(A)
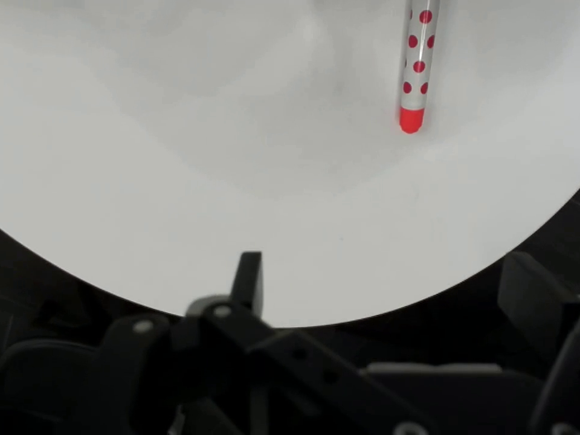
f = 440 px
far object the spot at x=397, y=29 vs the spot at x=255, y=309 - the spot at x=397, y=29
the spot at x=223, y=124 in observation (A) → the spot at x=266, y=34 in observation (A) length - 3.1 inches
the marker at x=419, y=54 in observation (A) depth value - 10.9 inches
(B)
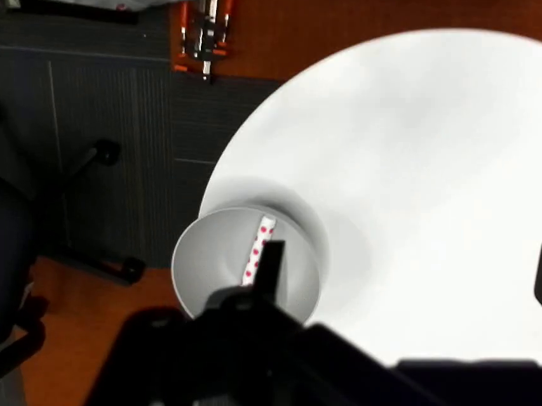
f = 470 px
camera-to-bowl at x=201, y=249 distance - 22.7 inches
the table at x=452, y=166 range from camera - 19.8 inches
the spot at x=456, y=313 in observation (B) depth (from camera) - 21.6 inches
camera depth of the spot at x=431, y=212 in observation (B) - 20.6 inches
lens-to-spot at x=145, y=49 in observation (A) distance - 12.8 inches
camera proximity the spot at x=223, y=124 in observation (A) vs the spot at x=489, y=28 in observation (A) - the spot at x=489, y=28 in observation (A)
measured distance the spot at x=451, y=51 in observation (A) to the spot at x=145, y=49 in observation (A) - 8.5 inches
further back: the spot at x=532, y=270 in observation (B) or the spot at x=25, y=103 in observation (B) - the spot at x=25, y=103 in observation (B)
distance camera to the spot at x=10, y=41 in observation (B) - 54.3 inches
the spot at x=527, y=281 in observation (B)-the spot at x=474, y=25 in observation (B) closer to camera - the spot at x=527, y=281 in observation (B)
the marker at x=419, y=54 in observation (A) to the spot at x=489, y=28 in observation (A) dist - 2.2 inches
